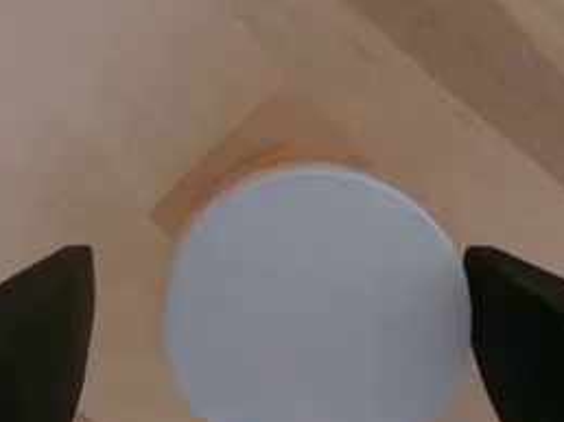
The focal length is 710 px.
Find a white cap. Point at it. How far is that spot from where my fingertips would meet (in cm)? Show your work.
Where the fingertips would meet: at (289, 269), depth ≈ 10.9 cm
White cap: at (318, 315), depth ≈ 10.2 cm
Ahead = object depth - fingertip depth = 10.2 - 10.9 = -0.7 cm
Right of the fingertips ≈ 0.3 cm
Down from the fingertips ≈ 0.6 cm
Straight-line distance = √(ahead² + right² + down²) = √((-0.7)² + 0.3² + 0.6²) = 1.0 cm
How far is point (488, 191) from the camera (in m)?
0.167
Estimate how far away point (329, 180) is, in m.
0.101
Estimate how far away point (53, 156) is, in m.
0.168
